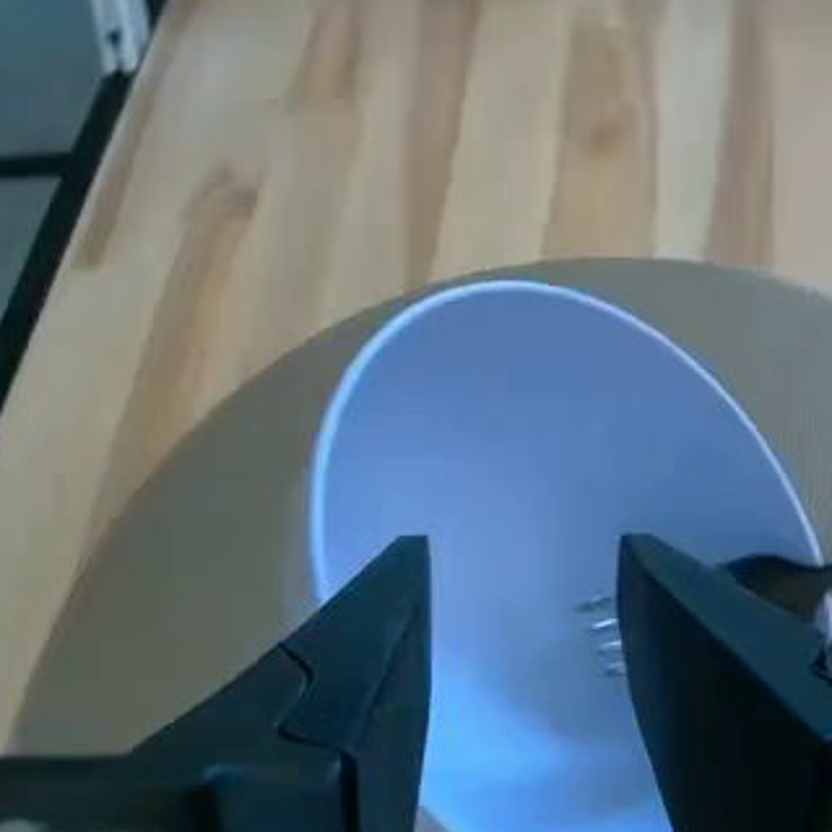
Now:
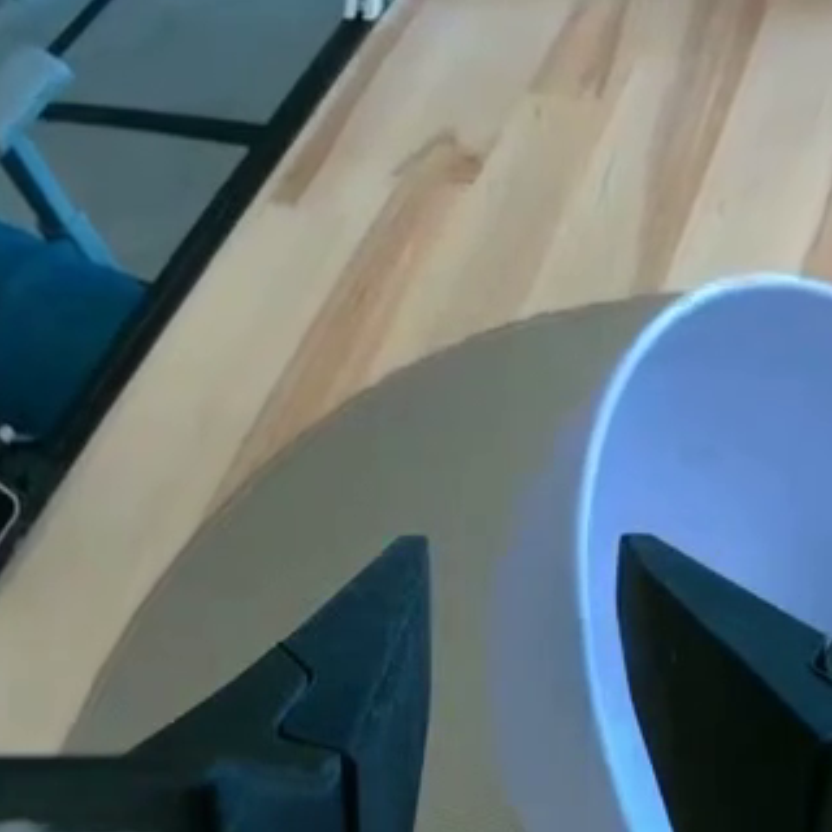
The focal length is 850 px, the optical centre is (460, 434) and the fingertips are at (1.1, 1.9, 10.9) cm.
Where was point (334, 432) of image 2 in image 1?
[176, 472]
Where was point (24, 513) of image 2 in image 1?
out of view
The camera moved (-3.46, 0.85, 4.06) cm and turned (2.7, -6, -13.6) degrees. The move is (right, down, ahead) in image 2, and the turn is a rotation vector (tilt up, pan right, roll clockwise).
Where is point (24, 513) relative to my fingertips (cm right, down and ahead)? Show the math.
In image 1: out of view, so can't triangulate
Depth by eye ≈ 29.9 cm
Right of the camera ≈ -15.5 cm
Down from the camera ≈ 2.8 cm
From the fingertips = (right, down, depth) − fingertips = (-15.5, 2.8, 29.9) − (1.1, 1.9, 10.9) = (-16.6, 0.9, 19.0) cm
Between the fingers? no
